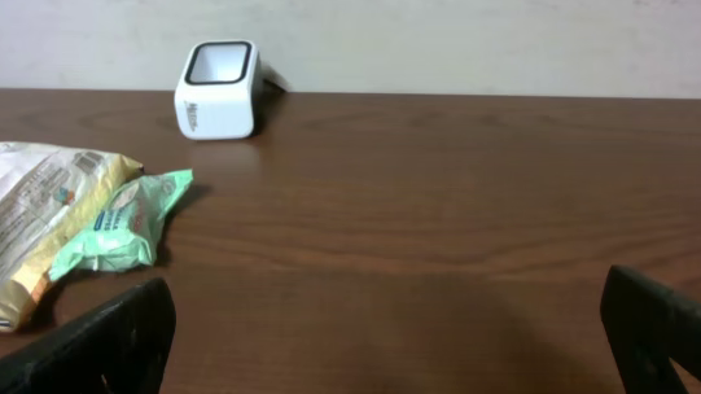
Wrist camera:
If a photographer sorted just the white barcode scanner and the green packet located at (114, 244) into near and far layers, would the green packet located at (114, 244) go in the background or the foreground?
the foreground
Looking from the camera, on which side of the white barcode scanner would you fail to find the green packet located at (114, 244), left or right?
right
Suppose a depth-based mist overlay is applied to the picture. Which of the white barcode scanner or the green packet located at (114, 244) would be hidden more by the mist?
the white barcode scanner
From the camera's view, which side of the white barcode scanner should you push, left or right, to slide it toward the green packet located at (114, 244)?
right
